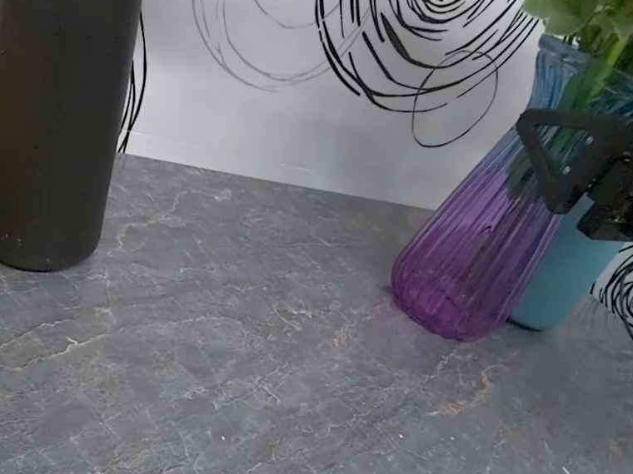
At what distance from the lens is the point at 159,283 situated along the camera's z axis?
1.326 ft

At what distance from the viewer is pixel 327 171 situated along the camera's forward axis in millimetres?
756

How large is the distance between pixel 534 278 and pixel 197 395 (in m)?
0.395

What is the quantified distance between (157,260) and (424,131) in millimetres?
474

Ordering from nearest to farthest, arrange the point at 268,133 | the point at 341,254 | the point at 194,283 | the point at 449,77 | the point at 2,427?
1. the point at 2,427
2. the point at 194,283
3. the point at 341,254
4. the point at 268,133
5. the point at 449,77

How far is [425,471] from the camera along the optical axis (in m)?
0.375

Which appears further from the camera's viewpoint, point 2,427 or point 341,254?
point 341,254

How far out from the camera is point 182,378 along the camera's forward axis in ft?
1.100

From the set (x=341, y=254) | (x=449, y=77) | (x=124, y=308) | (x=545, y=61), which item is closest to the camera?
(x=124, y=308)

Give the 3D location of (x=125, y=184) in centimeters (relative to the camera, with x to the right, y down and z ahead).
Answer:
(-17.7, -4.6, 50.2)

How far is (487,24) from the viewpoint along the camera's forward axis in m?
0.763

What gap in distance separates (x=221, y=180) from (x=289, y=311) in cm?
20.5

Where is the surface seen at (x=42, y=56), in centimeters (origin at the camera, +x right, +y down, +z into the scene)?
(-14.8, -9.2, 29.2)

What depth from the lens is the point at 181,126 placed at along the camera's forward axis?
62.2 cm

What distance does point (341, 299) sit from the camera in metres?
0.511

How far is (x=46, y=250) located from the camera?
34.2cm

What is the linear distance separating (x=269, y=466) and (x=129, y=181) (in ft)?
0.991

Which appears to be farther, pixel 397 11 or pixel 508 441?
pixel 397 11

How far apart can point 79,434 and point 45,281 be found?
4.90 inches

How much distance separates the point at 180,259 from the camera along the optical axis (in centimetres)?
44.1

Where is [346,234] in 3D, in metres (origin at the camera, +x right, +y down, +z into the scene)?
(0.026, 0.001, 0.629)

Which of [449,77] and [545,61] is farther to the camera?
[449,77]

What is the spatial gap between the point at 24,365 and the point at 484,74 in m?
0.677
